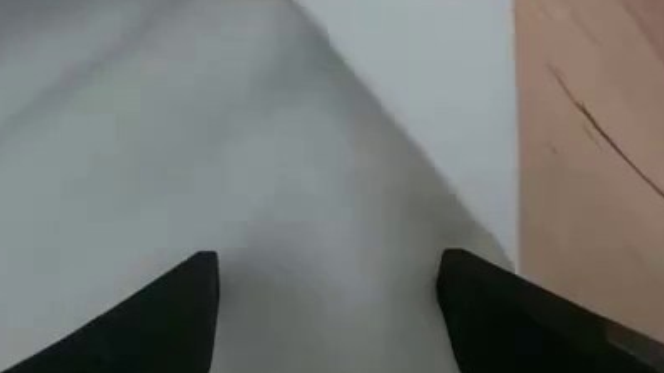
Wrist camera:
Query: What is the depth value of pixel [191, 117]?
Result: 11.2cm
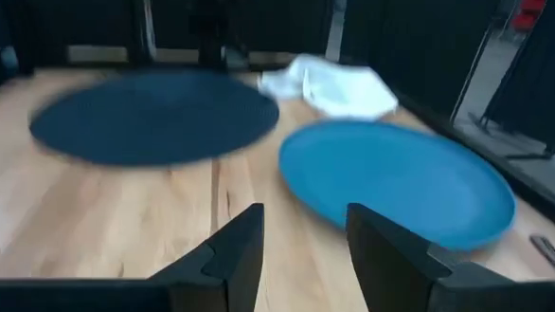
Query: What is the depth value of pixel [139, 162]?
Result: 36.7cm
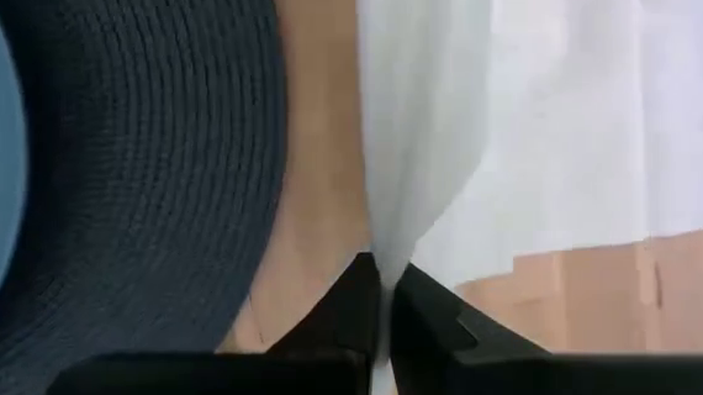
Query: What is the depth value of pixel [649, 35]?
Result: 20.3cm
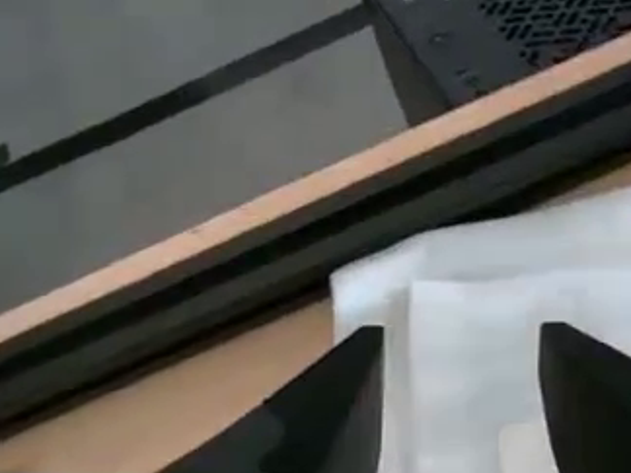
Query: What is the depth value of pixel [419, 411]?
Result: 16.2cm
